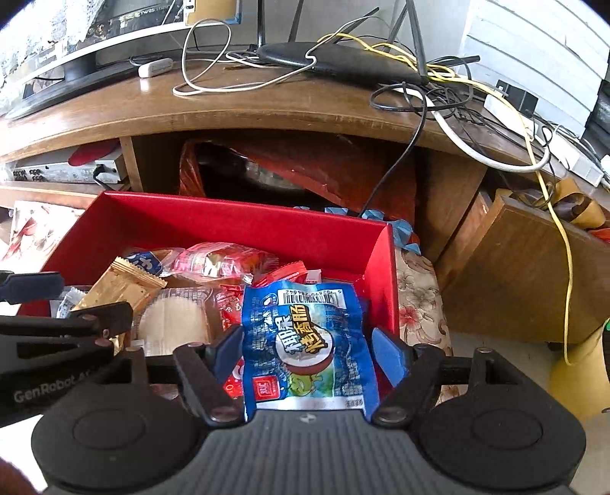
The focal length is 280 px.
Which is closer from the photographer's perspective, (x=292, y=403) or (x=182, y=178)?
(x=292, y=403)

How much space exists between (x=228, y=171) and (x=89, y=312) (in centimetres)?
28.3

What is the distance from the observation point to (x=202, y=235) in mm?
249

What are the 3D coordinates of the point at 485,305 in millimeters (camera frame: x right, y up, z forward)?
(239, -55, 326)

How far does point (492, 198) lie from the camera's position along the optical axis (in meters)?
0.306

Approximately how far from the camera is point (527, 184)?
0.262 metres

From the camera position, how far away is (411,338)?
0.227 meters

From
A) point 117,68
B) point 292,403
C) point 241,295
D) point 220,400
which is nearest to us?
point 220,400

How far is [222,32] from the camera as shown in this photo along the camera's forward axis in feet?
1.497

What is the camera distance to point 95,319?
0.099 metres

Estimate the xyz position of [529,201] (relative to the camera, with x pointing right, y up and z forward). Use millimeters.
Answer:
(271, 77, 264)

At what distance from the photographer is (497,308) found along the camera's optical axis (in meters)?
0.327

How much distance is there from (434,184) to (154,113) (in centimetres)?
38.2

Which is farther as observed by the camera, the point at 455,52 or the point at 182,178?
the point at 455,52

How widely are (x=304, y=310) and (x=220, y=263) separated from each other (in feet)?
0.282

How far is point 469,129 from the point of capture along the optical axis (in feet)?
0.819

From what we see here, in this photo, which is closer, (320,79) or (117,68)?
(320,79)

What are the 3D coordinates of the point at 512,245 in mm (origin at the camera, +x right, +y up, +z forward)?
(219, 21, 248)

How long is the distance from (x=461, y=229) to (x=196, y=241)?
13.40 inches

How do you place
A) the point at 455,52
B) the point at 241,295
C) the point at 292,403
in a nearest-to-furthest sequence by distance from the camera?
the point at 292,403 → the point at 241,295 → the point at 455,52

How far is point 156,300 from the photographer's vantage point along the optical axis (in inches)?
7.30

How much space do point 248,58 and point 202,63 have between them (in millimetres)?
114

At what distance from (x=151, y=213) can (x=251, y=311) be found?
6.57 inches
